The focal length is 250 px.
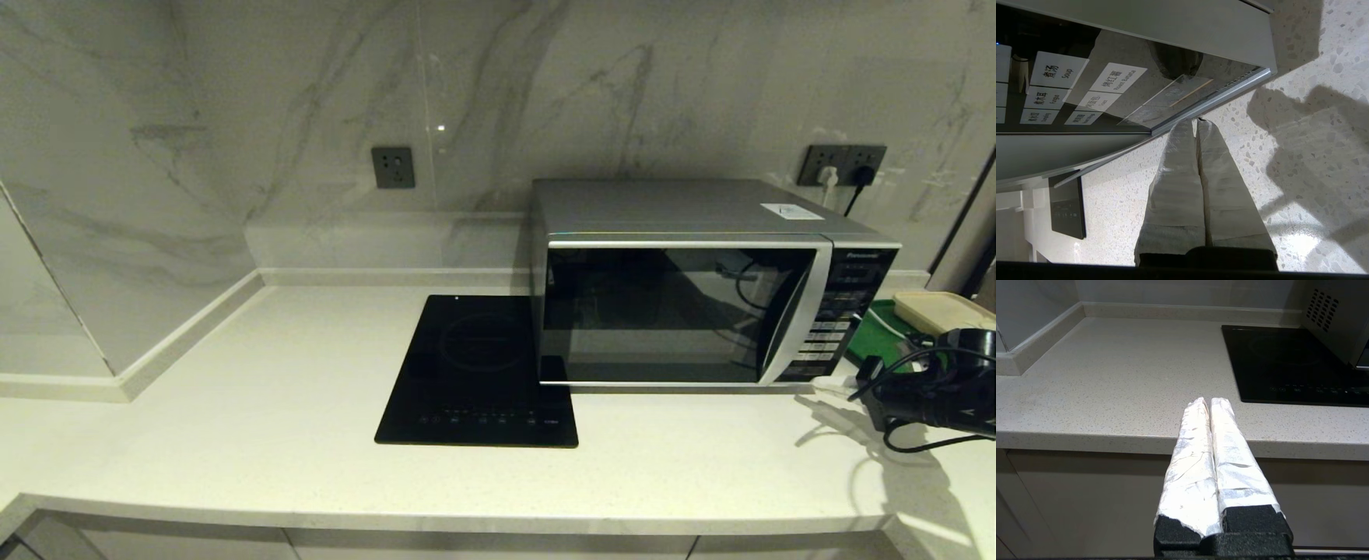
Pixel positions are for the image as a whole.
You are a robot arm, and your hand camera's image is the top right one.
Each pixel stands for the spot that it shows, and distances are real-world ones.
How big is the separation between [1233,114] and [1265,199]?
0.052 m

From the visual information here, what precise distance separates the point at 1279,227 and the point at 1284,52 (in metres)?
0.090

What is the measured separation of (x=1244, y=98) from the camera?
0.146 m

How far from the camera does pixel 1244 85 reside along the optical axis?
0.143 m

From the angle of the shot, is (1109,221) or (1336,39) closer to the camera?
(1336,39)

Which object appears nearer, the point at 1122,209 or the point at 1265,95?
the point at 1265,95

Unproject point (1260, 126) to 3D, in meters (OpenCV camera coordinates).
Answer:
(0.043, -0.008, 0.140)

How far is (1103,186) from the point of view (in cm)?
33.8

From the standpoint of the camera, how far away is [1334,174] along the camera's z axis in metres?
0.115

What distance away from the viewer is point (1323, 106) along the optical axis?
117mm

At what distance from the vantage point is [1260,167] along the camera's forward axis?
140 millimetres

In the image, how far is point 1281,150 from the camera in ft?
0.430

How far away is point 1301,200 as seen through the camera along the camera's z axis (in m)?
0.124

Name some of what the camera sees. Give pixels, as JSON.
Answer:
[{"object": "microwave", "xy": [1137, 23]}]

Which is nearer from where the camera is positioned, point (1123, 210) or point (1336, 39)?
point (1336, 39)

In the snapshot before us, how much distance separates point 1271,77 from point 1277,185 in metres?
0.056

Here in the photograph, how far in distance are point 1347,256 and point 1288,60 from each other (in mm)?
93

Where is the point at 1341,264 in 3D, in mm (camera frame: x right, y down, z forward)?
(70, 55, 113)
